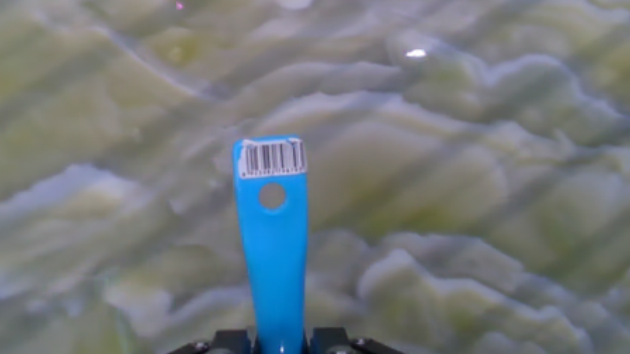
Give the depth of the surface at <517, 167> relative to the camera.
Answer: Approximately 31.3 cm.
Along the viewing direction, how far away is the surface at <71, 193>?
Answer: It's about 27.2 cm away.
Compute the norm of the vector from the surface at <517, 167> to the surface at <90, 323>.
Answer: It comes to 21.1 cm.
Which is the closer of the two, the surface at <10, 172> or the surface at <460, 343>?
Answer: The nearer one is the surface at <10, 172>.
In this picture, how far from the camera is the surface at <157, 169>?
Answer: Around 27.8 cm.
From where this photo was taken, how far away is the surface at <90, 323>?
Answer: About 27.6 cm.
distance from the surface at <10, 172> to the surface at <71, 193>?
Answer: I get 2.6 cm.
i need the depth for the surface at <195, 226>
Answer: Around 28.3 cm.
